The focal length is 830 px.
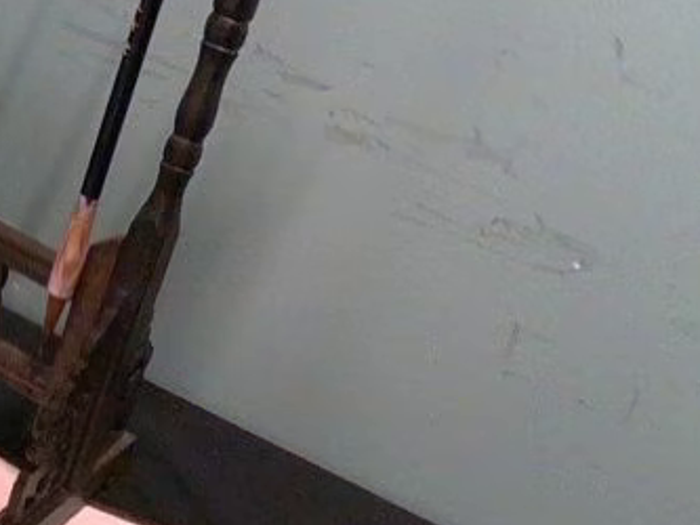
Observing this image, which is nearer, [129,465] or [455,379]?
[129,465]

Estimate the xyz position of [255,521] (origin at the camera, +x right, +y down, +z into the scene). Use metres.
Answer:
(-0.042, 0.116, 0.360)

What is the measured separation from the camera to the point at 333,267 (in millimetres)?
401

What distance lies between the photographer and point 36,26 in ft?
1.32

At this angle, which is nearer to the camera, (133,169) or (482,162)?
(482,162)

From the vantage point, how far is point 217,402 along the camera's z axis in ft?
1.39

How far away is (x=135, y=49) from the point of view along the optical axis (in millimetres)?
251

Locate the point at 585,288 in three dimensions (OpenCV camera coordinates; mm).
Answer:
(104, 12, 383)

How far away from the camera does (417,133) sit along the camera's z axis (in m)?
0.38

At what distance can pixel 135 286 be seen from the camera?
10.80 inches

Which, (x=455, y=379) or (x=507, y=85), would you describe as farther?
(x=455, y=379)

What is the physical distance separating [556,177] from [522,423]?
0.383ft

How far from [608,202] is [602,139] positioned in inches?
1.06

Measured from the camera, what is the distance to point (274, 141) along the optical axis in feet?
1.28

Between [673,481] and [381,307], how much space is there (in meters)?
0.16

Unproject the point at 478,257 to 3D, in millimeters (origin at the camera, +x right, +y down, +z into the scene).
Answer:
(57, -2, 388)

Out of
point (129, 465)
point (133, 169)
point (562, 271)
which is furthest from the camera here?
point (133, 169)

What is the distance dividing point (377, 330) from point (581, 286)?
0.09 metres

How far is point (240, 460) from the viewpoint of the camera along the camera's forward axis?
398 millimetres

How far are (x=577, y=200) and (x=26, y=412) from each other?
0.861ft

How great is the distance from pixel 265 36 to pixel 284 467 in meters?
0.21

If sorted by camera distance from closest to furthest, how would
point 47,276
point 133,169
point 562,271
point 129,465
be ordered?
point 47,276 → point 129,465 → point 562,271 → point 133,169

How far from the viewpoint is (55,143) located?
1.359 ft
